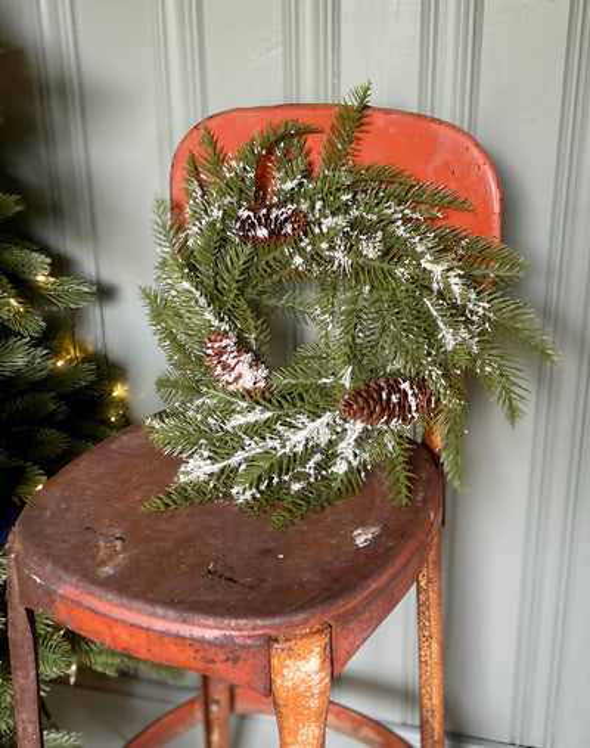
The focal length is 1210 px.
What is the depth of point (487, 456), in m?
1.290
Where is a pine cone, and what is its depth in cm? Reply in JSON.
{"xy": [388, 402], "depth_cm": 97.2}
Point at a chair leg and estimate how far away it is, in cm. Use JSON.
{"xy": [24, 667], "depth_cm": 97.9}
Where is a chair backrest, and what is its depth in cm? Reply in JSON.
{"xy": [382, 148], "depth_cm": 107.5}
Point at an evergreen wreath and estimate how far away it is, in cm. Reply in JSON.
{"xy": [351, 307], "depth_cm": 101.5}
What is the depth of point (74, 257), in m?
1.349
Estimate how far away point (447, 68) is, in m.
1.160
